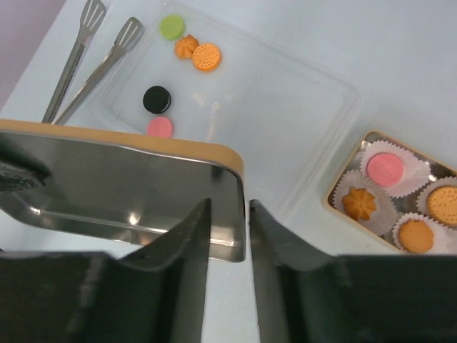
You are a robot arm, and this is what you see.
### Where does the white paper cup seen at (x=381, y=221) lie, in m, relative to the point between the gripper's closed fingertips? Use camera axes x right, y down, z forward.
(0.193, 0.045, 0.205)

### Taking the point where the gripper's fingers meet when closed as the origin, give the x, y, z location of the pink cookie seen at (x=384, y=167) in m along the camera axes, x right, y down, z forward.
(0.205, -0.024, 0.221)

